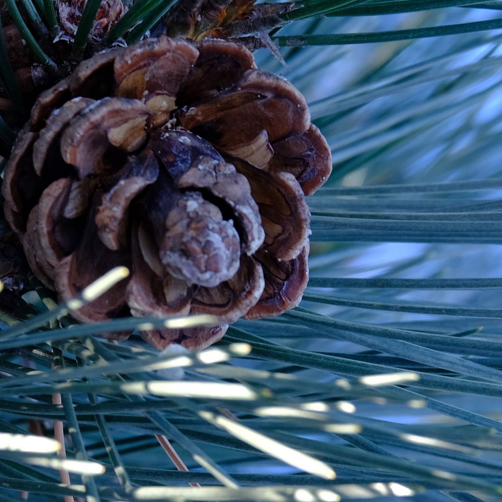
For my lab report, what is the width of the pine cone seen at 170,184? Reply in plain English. Looks like 4.5 cm.
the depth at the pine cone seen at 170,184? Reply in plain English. About 20.0 cm.
